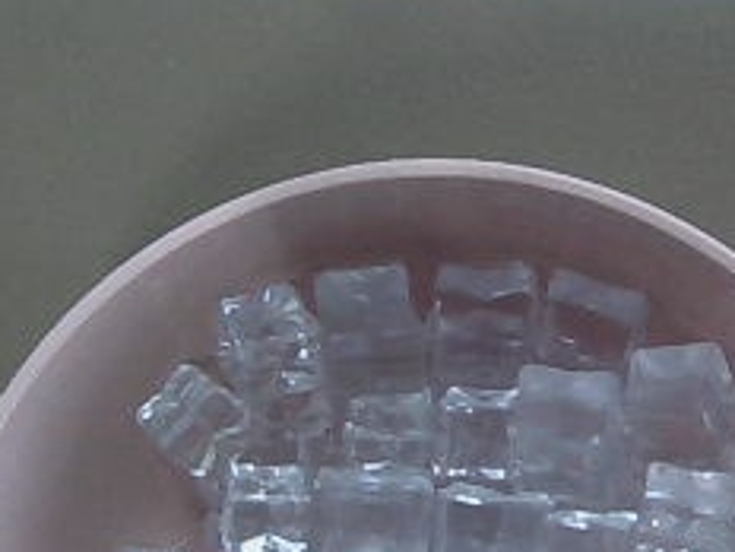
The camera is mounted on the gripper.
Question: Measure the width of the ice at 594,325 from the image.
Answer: approx. 23 mm

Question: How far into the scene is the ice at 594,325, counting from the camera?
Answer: approx. 333 mm

